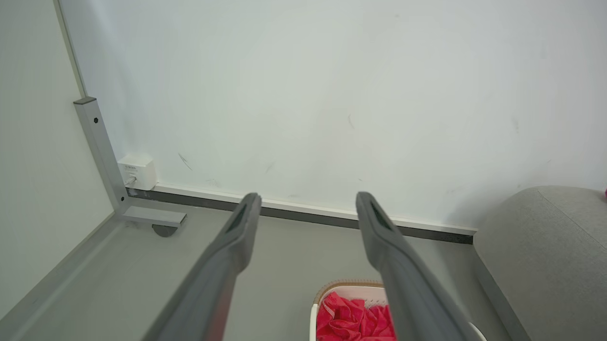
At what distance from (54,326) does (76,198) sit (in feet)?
0.898

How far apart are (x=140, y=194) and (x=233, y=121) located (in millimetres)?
423

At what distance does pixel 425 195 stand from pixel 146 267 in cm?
82.3

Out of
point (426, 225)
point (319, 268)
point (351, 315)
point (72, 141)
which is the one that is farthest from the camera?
point (426, 225)

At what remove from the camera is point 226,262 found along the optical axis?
7.2cm

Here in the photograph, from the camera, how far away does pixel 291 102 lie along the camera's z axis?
2.012ft

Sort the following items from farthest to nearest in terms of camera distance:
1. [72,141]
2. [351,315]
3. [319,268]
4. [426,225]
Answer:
[426,225], [319,268], [72,141], [351,315]

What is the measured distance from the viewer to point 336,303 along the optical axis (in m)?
0.426

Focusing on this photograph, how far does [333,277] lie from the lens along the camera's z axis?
63.1cm

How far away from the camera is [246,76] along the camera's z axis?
1.933ft

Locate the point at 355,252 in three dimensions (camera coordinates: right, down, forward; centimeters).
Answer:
(16.2, 25.6, 71.6)

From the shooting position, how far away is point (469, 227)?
0.782 meters

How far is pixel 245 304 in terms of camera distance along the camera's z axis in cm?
53.8

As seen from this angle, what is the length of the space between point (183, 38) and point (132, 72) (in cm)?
17.6

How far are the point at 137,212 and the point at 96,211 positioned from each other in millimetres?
97

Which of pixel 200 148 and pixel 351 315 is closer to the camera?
pixel 351 315

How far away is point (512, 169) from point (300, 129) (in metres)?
0.627

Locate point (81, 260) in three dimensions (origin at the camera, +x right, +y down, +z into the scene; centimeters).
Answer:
(-55.4, 22.4, 55.1)

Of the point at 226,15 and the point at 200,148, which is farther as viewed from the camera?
the point at 200,148

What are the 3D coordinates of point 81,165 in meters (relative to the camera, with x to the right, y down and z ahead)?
(-0.500, -0.011, 0.509)

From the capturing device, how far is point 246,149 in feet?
2.263

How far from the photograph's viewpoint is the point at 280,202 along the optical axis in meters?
0.775

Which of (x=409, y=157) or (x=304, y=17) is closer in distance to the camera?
(x=304, y=17)
